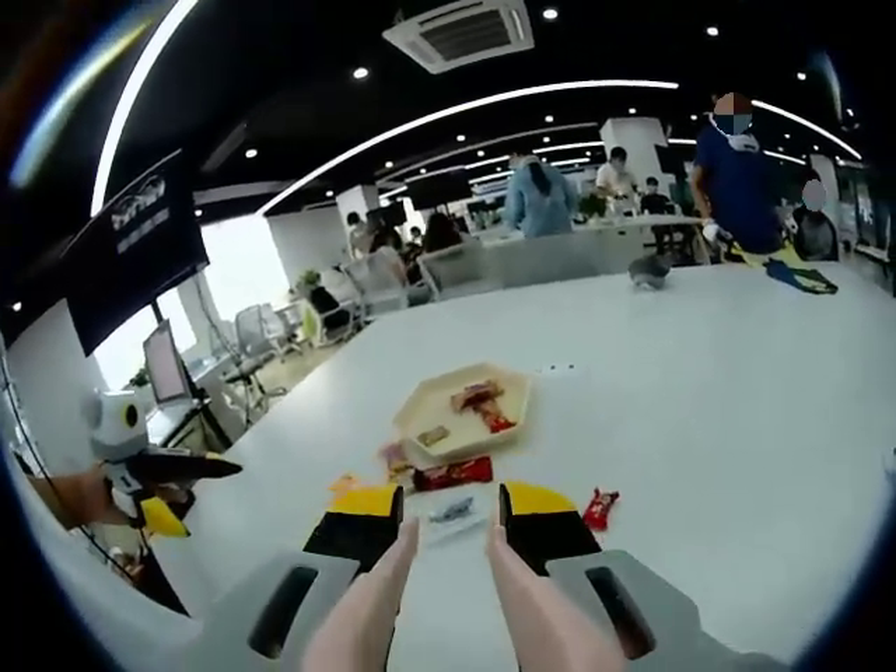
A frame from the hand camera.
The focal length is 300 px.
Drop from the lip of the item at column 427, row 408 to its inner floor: 2.9 cm
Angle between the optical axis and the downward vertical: 70°
